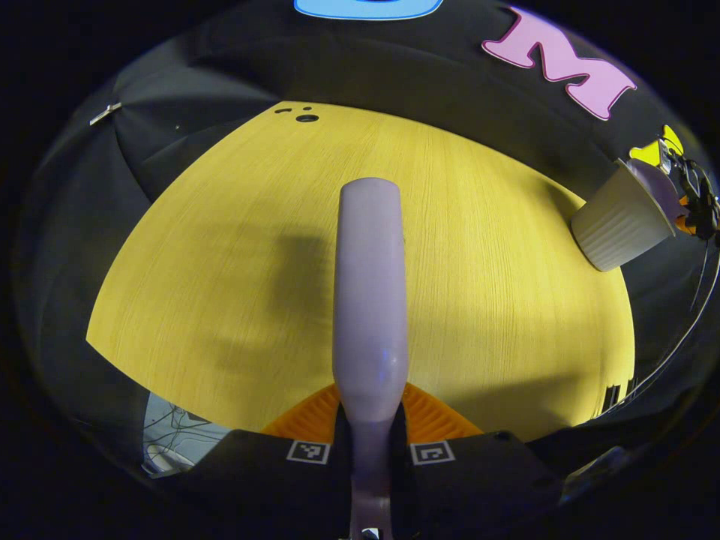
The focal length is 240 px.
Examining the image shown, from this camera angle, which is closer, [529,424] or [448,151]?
[529,424]

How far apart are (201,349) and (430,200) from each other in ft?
1.313

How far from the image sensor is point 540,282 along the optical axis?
1.066 ft

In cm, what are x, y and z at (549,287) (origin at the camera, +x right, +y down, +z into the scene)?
(33.0, 3.3, 32.3)

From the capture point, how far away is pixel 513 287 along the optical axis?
0.310 metres

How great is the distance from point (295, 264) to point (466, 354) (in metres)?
0.237

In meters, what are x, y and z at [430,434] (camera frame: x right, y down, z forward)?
(0.030, 0.081, 0.077)

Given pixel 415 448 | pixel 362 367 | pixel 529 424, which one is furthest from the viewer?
pixel 529 424

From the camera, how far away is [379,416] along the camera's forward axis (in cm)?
9.2

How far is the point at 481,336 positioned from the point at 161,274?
42.0cm

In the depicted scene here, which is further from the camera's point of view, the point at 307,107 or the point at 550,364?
the point at 307,107

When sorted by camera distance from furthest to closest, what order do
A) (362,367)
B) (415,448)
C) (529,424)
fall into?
(529,424) → (362,367) → (415,448)

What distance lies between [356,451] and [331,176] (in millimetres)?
390

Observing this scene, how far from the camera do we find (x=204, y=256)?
0.841ft

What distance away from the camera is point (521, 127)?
0.417m

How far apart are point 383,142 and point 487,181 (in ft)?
0.796

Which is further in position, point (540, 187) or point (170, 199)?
point (540, 187)

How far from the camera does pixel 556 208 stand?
1.508ft

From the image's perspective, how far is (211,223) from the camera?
0.925ft

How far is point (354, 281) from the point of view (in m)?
0.114

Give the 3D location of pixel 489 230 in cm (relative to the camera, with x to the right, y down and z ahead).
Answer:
(21.8, -7.7, 35.9)

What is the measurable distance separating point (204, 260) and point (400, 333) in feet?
0.862

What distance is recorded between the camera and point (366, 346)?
10.1 centimetres
